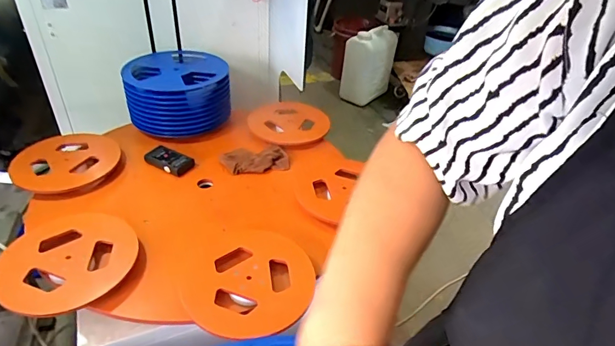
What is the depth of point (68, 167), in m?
1.176
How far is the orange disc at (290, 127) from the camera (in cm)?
139.8
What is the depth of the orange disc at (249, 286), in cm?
88.9
